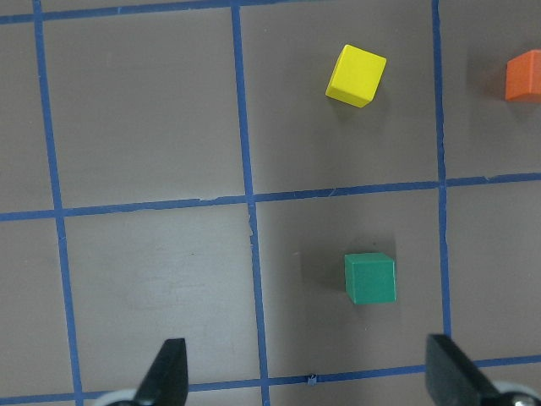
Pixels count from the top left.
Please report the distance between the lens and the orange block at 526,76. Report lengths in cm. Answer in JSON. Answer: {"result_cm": 44.5}
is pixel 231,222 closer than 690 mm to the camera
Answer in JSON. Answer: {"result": true}
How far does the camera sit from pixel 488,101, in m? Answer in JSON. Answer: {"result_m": 0.484}
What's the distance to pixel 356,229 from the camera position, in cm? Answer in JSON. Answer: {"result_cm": 49.4}
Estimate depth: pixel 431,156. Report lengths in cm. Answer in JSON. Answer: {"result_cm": 48.9}
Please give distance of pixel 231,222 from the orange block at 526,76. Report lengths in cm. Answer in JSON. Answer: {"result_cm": 38.5}
